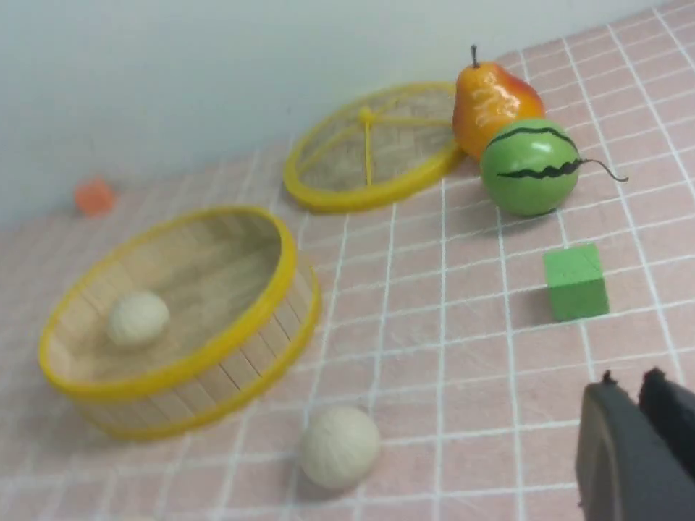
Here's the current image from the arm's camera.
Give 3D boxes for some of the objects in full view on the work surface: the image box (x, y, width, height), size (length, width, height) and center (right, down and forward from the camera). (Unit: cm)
1. green cube: [544, 243, 66, 78]; [3.5, 3.5, 3.2]; [15.4, 1.8, 43.7] cm

